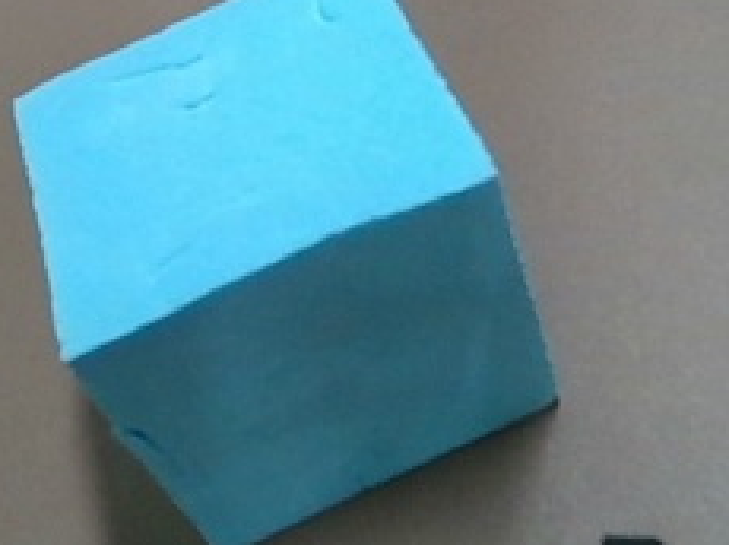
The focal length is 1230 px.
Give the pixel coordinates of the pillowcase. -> no pillowcase in view
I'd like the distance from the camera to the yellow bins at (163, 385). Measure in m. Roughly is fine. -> not in the image
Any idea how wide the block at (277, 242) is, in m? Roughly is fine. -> roughly 0.06 metres
